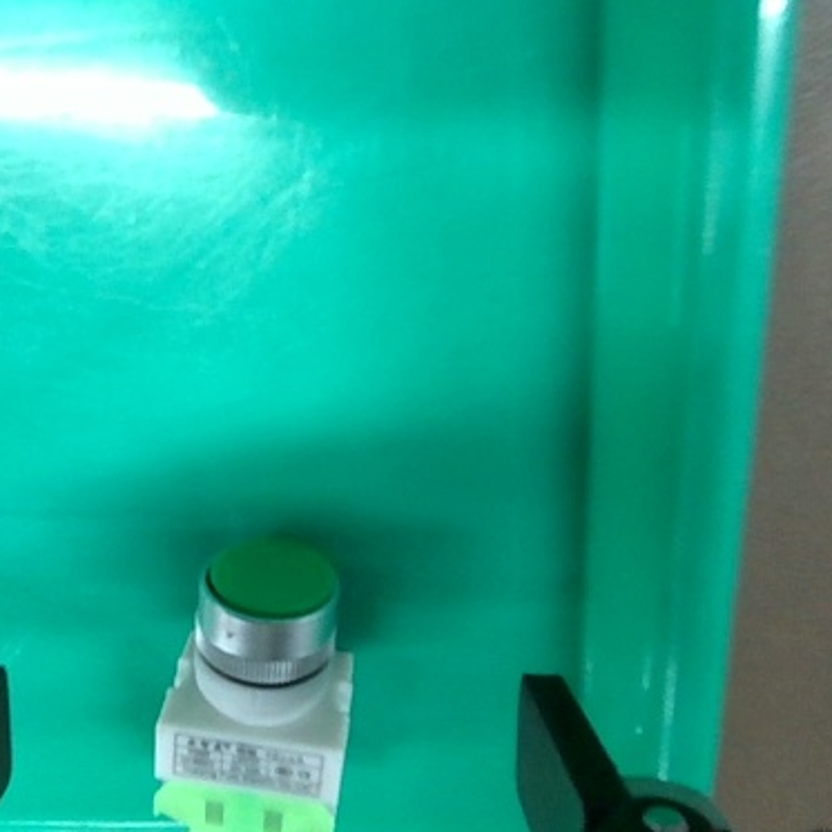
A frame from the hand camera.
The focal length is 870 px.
1. to reach the green button at <271, 578> the gripper should move how much each direction in its frame
Roughly is fine. Reply in plain English.
Head 0 in right, 1 in up and 0 in forward.
2. to reach the green tray at <92, 219> the gripper should move how much each direction in its frame
Roughly is fine. Reply in plain English.
Head 1 in left, 4 in up and 0 in forward.
3. Please report the distance between the fingertips and the round cap at <264, 632>. Roughly is fine. Reply in plain English.
The gap is 1 in.
